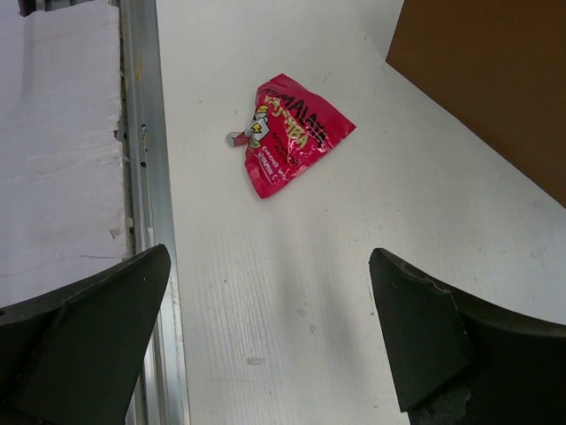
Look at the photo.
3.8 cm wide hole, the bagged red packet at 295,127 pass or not no
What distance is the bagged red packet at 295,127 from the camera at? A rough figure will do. ~30 cm
